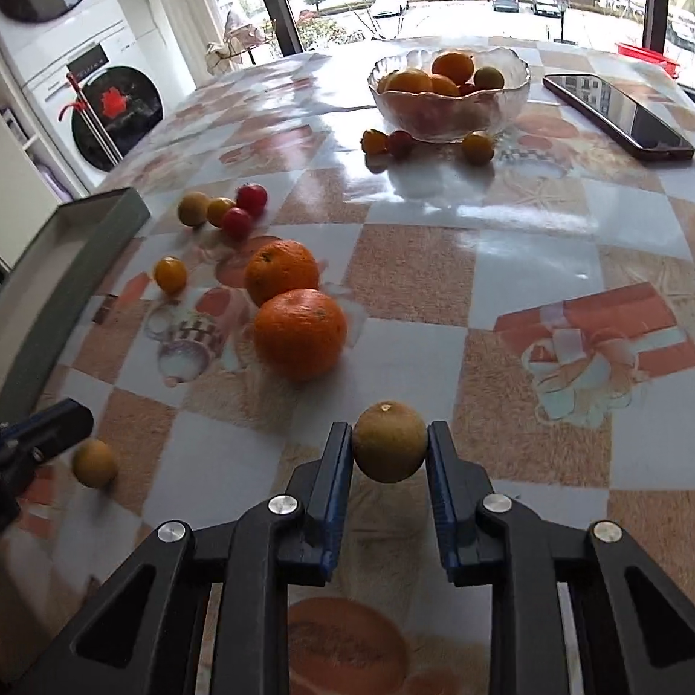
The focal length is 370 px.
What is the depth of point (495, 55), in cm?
23.1
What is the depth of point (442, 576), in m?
0.111
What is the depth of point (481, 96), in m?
0.187
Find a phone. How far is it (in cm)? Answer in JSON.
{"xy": [630, 123], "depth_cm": 21.9}
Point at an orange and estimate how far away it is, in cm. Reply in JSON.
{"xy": [300, 328], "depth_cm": 14.0}
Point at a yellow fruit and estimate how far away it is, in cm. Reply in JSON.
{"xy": [388, 431], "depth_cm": 10.3}
